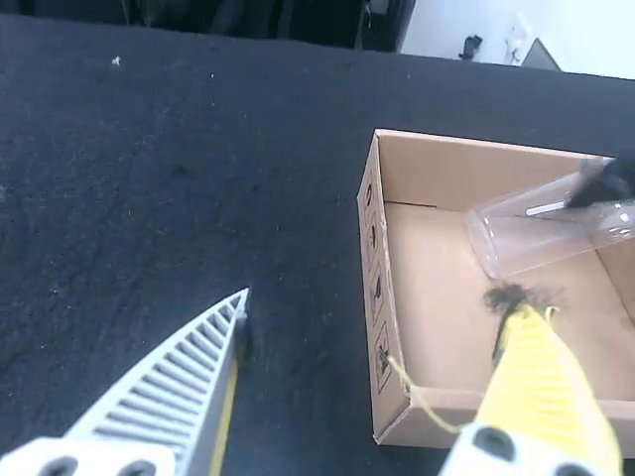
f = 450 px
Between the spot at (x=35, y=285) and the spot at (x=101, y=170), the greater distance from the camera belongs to the spot at (x=101, y=170).
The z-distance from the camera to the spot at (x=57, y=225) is 26 cm.
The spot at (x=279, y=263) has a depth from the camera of 26 cm.
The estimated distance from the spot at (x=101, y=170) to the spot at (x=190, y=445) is 26 cm.
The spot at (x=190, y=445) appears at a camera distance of 8 cm.
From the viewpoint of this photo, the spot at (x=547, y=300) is 26 cm away.
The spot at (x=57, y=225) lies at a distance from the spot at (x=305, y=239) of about 14 cm.
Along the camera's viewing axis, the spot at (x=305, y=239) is 27 cm out.
